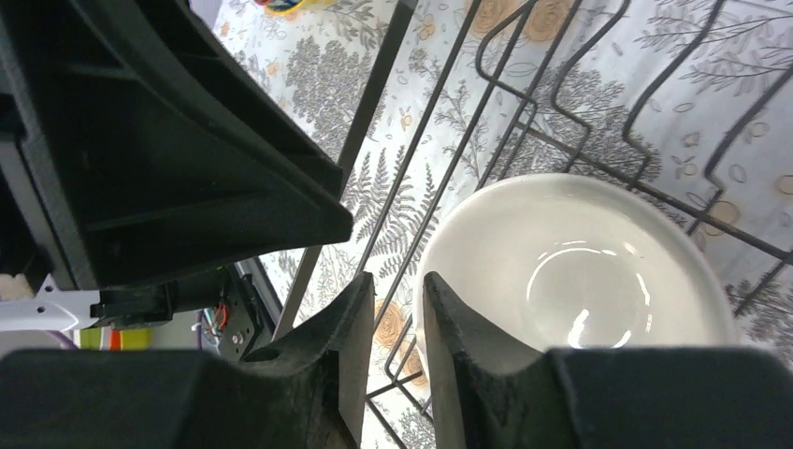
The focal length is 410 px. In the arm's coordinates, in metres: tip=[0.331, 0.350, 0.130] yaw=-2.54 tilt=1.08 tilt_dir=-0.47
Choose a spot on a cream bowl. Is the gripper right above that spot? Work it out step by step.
Cream bowl: pixel (570, 272)
Spot straight below the gripper: (538, 260)
Offset right in the picture ≈ 0.026 m
Offset up in the picture ≈ -0.005 m
Picture right, in the arm's axes = (cos(yaw), sin(yaw)) = (cos(-2.54), sin(-2.54)) = (-0.824, -0.566)
Picture up, in the arm's axes = (-sin(yaw), cos(yaw)) = (0.566, -0.824)
Move = offset right × picture right + offset up × picture up = 0.026 × (-0.824, -0.566) + (-0.005) × (0.566, -0.824) = (-0.024, -0.011) m
Goal = tip + move = (0.331, 0.350) + (-0.024, -0.011) = (0.307, 0.339) m
Length of the move = √((-0.024)² + (-0.011)²) = 0.026 m
Lined up (within 0.02 m)? 0.026 ≥ 0.02, so no
